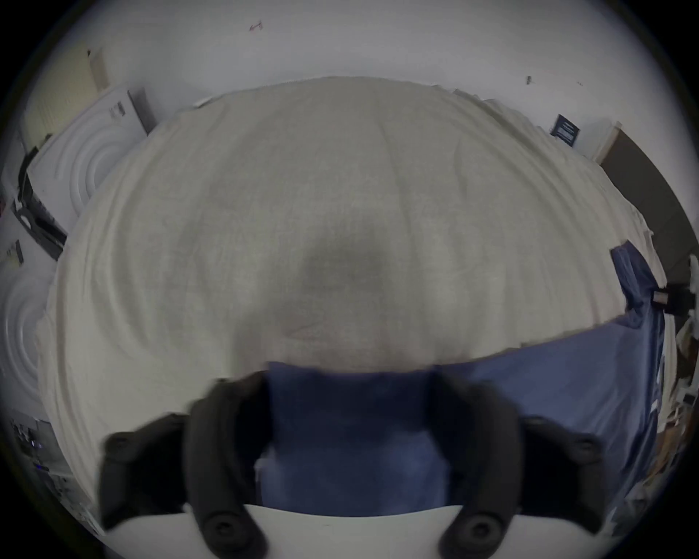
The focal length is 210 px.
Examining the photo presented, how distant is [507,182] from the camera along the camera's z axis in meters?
0.175

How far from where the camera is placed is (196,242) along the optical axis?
5.28 inches

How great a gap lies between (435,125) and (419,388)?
1.068 feet

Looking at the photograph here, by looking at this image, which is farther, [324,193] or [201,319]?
[324,193]

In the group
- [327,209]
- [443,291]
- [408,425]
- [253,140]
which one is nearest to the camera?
[408,425]

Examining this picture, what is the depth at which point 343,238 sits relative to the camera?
0.438ft

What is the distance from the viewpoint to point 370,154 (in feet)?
0.594

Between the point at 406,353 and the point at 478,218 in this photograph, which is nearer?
the point at 406,353

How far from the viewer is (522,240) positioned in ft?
0.453

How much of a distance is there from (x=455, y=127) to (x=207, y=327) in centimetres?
38.9

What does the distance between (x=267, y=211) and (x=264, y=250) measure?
36mm

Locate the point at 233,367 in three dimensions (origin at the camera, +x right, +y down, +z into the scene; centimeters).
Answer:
(-6.6, 4.9, 9.9)

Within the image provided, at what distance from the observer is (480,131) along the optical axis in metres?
0.242

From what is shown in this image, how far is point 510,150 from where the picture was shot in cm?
22.1

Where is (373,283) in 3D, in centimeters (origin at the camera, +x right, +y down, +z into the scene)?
(1.4, 0.2, 12.0)

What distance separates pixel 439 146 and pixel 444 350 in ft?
0.738

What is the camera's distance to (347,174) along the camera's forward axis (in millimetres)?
164

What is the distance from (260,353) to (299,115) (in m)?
0.321

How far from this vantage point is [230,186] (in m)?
0.162

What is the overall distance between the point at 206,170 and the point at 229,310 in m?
0.186

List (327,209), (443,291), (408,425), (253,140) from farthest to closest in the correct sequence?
(253,140), (327,209), (443,291), (408,425)

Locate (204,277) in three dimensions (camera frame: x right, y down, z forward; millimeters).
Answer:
(-101, -2, 121)
